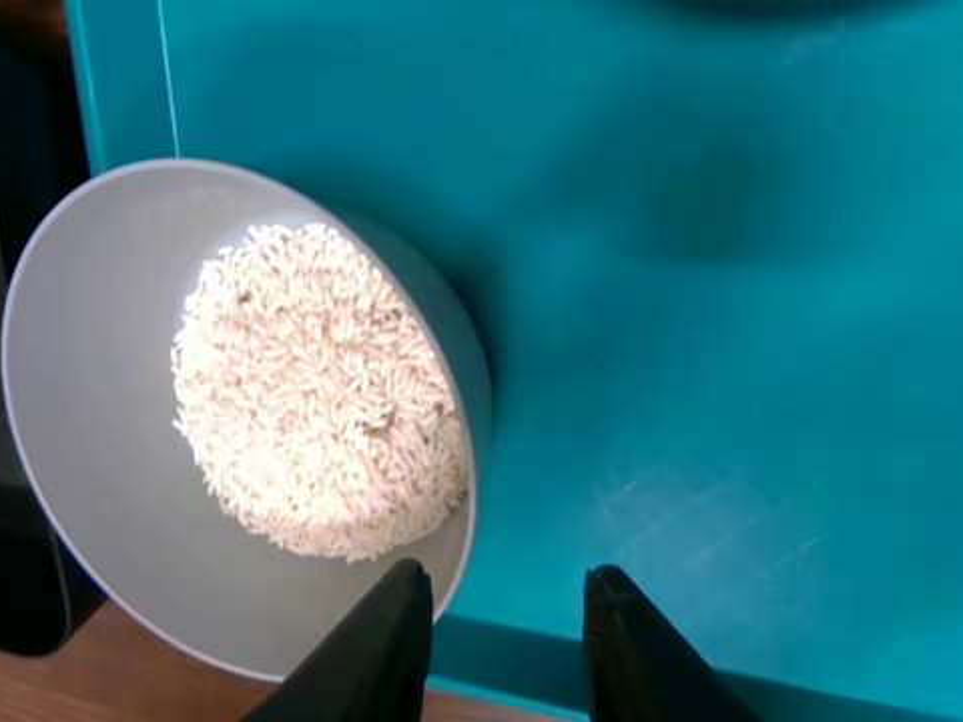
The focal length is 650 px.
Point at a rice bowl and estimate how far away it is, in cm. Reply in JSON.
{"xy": [249, 402], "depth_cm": 17.1}
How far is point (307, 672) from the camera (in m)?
0.062
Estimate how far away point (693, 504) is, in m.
0.163
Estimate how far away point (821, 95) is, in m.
0.131
